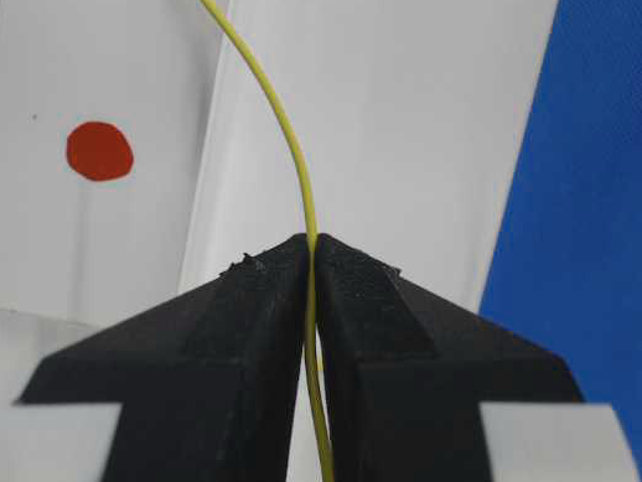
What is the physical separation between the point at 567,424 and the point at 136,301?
6.17 inches

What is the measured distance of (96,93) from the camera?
0.193m

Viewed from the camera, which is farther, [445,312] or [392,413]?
[445,312]

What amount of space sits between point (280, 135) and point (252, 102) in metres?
0.012

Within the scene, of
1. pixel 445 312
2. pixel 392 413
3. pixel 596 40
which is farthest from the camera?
pixel 596 40

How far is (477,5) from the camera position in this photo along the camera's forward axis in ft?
0.686

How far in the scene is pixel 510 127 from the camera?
220 mm

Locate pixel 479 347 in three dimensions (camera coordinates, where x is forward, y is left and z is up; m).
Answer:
(0.085, -0.017, -0.011)

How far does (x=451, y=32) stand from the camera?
211 millimetres

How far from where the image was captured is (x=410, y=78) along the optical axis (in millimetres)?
214

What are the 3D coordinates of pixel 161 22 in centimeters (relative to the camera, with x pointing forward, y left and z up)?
(18.9, 3.9, 5.3)

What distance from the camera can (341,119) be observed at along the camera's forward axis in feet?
0.707

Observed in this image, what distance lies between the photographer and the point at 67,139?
0.196 metres

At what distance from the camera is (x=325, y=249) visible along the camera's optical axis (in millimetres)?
148

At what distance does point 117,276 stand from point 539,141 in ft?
0.410

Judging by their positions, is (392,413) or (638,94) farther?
(638,94)

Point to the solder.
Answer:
[284, 124]

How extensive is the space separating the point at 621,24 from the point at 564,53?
0.057ft
